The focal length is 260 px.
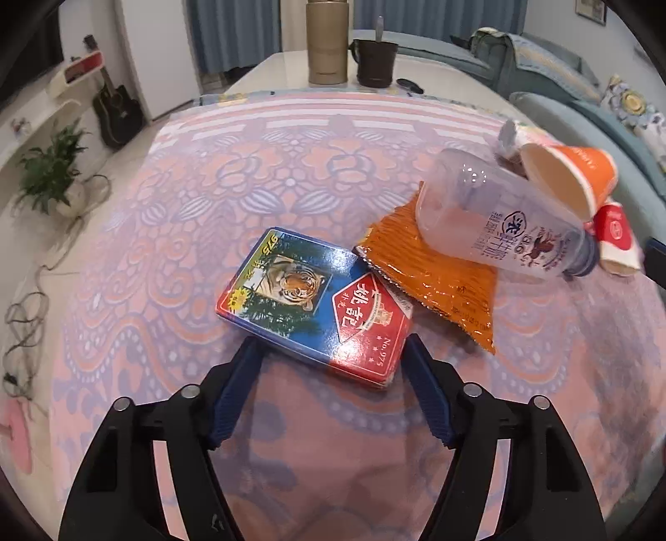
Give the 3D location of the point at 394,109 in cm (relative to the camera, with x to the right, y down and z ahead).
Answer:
(8.4, -22.9, 29.2)

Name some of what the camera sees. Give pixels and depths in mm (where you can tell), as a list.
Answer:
- orange snack wrapper (432,266): 124 mm
- pink patterned tablecloth (233,187): 193 mm
- tiger-print card box (308,300): 119 mm
- orange paper cup (570,174)
- clear plastic bottle (499,220)

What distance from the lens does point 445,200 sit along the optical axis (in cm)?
10.9

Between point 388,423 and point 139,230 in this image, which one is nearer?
point 388,423

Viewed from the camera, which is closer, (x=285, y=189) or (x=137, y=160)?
(x=285, y=189)

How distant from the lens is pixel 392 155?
221mm

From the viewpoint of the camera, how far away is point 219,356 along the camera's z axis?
0.394 feet

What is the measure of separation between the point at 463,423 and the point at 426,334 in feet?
0.22

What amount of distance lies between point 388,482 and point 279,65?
803 mm

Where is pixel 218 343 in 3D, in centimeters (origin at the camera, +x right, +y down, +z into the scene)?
(-6.1, 3.6, 12.4)

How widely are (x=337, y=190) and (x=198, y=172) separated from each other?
0.14 metres

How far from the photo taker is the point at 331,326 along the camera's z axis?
0.369 feet

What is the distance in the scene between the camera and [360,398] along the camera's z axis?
111 millimetres

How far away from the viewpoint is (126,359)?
0.369 ft

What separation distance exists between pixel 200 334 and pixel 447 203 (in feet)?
0.47

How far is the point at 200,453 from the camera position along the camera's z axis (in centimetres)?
4.9

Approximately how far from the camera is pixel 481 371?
115mm

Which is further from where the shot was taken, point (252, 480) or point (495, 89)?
point (495, 89)
